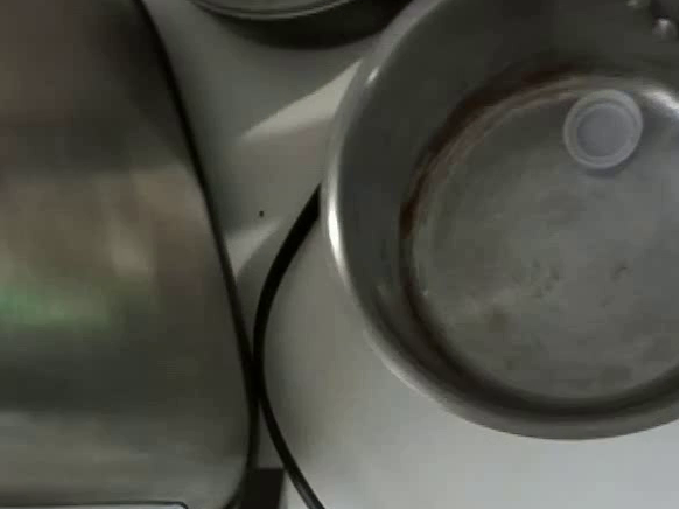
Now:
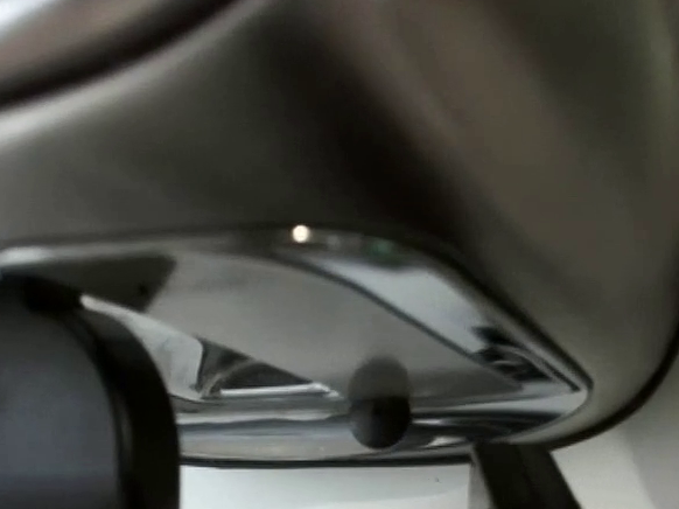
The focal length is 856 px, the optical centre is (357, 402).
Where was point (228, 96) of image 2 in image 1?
out of view
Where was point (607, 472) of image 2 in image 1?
out of view
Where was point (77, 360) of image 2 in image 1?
out of view
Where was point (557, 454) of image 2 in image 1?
out of view
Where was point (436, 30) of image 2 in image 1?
out of view
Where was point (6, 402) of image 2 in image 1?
out of view
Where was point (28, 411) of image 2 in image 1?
out of view
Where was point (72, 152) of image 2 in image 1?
out of view
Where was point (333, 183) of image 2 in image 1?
out of view
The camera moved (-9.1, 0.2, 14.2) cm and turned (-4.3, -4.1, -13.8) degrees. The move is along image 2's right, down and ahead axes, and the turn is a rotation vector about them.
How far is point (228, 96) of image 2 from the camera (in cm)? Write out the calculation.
In image 1: out of view, so can't triangulate
Estimated depth ≈ 6.3 cm
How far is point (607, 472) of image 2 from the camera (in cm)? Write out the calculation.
In image 1: out of view, so can't triangulate
Estimated depth ≈ 22.2 cm
